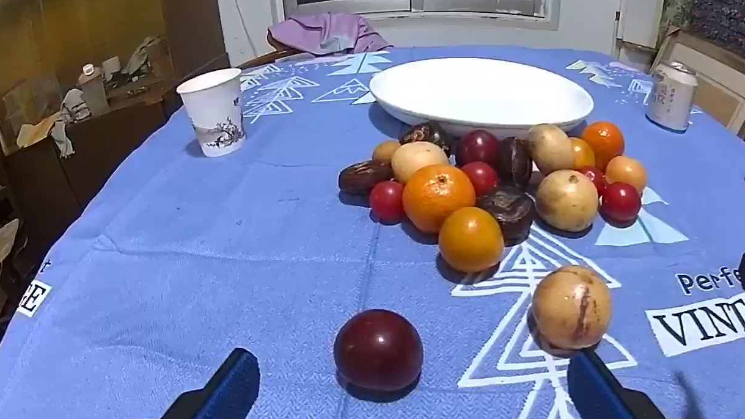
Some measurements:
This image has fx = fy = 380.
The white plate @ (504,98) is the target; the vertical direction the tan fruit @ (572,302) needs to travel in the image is up.
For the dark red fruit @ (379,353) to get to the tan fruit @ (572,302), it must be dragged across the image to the right.
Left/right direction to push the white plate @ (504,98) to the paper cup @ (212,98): left.
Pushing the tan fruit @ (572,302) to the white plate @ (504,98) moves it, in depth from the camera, farther
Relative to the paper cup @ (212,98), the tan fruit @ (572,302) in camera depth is closer.
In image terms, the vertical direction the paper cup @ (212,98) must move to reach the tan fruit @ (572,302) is down.
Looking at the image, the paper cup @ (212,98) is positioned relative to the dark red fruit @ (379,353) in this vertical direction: up.
